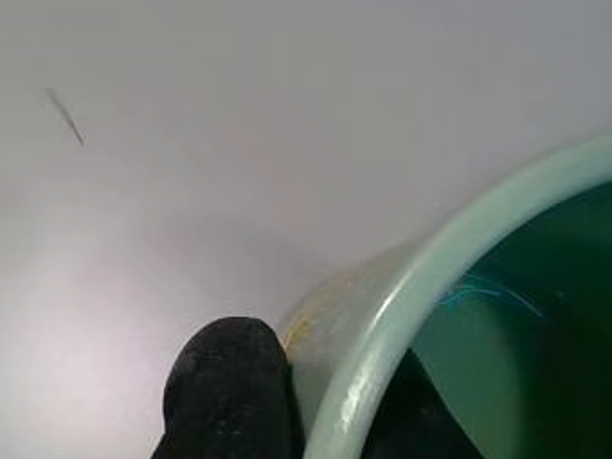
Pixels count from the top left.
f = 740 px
How do the point at 594,425 and the point at 119,80 compare, which is closer to the camera?
Answer:
point at 594,425
For this image, is the point at 470,216 less than 40 millimeters away from the camera? Write 1 for yes and 0 for no.
Answer:
0
please estimate depth for the point at 173,130
I need it in mm.
Answer:
256
Depth-wise, which is further back, the point at 398,386 or the point at 371,209?
Answer:
point at 371,209
Say the depth of the point at 184,231. I need it in mm.
Answer:
239
